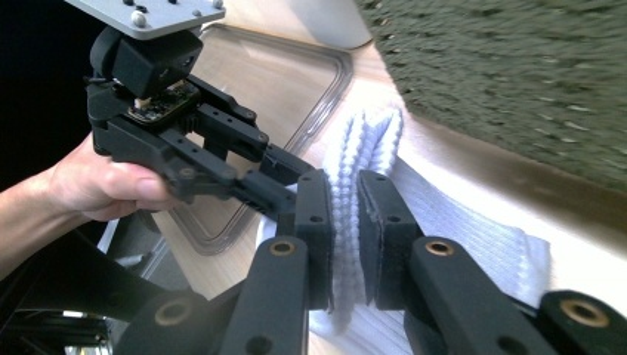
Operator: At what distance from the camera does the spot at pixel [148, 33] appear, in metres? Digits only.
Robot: 0.140
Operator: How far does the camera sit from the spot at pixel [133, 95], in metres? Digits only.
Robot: 0.179
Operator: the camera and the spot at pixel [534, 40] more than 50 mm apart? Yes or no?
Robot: yes
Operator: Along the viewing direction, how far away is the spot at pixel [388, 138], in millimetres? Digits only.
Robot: 140
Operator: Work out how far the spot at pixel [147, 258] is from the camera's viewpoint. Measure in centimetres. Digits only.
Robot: 138.3
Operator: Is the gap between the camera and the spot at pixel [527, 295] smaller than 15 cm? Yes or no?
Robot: yes
